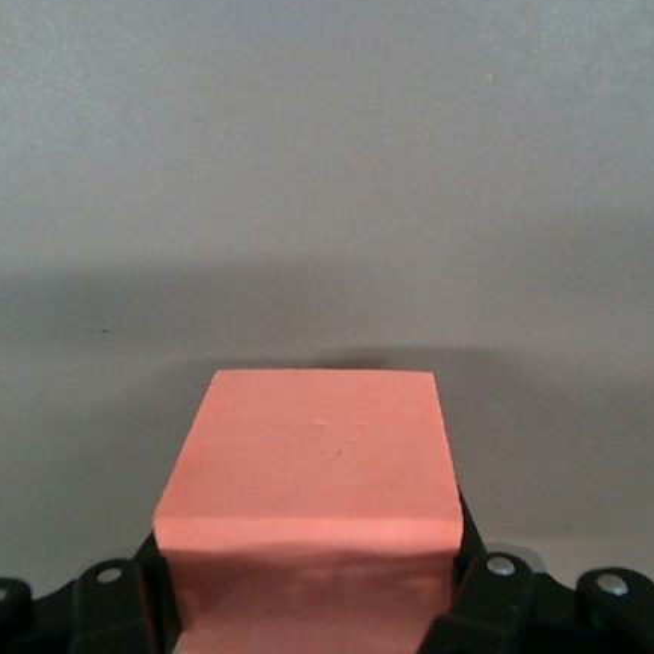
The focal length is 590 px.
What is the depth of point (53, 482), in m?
0.230
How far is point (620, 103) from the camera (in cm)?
18.6
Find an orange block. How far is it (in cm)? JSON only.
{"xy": [311, 524], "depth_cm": 11.6}
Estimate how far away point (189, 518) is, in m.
0.117
